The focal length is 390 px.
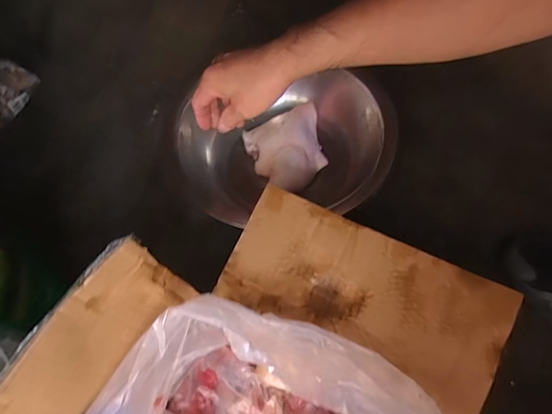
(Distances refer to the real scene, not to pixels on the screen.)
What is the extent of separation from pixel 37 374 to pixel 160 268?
0.419ft

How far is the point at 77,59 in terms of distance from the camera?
86.1 cm

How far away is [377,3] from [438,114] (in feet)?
1.384

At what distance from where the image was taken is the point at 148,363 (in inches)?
14.38

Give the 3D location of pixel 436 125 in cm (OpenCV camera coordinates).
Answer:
(28.8, -14.6, 68.9)

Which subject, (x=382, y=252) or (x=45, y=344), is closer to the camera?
(x=45, y=344)

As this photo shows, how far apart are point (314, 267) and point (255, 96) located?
20.1 centimetres

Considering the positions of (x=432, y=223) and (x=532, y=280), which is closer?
(x=532, y=280)

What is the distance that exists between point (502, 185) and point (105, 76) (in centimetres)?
80.0

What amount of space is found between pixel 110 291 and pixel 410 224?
44.5cm

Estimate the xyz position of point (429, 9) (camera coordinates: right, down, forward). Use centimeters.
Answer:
(12.2, -15.6, 30.4)

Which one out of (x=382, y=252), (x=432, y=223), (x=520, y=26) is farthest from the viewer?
(x=432, y=223)

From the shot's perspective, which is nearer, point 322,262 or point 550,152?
point 322,262

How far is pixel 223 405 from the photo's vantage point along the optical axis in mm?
461

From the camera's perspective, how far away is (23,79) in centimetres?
76.5

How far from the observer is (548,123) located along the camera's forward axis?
67.2 centimetres

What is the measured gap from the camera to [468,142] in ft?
2.234

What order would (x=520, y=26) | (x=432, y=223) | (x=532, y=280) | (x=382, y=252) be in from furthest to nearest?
(x=432, y=223) > (x=532, y=280) > (x=382, y=252) > (x=520, y=26)

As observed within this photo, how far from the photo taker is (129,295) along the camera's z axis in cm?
37.0

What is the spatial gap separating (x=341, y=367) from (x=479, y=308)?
0.523 feet

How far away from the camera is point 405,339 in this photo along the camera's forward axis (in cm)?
40.7

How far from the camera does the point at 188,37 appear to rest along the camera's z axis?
0.861 metres

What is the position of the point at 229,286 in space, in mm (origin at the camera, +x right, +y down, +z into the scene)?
(-52, 91, 452)
